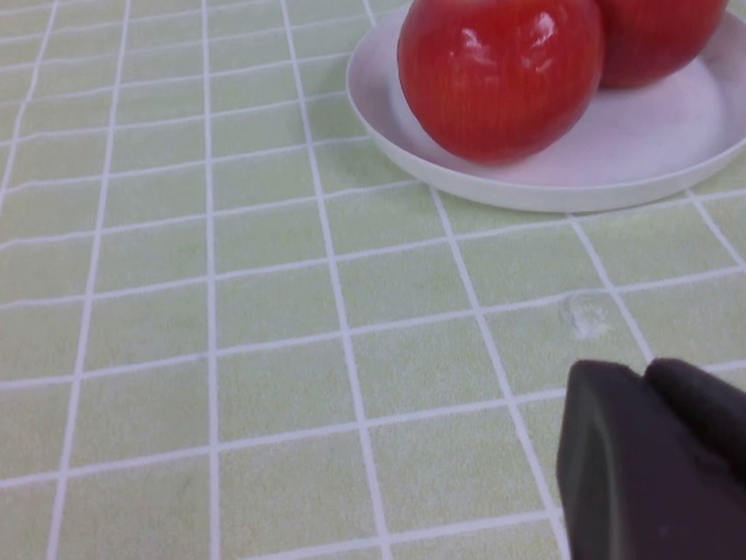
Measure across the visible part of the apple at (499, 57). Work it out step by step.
Real size ≈ 8.1 cm
Opposite edges: (405, 97), (601, 16)
Apparent size = √((601 − 405)² + (97 − 16)²) = 212 px
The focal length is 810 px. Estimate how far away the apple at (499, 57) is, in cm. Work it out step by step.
Distance = focal length × real size ÷ apparent size = 810 × 8.1 ÷ 212 = 30.9 cm
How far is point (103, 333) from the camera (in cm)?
30.6
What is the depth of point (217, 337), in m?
0.299
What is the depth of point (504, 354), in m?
0.279
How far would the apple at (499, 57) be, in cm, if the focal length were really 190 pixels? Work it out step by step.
Distance = focal length × real size ÷ apparent size = 190 × 8.1 ÷ 212 = 7.3 cm
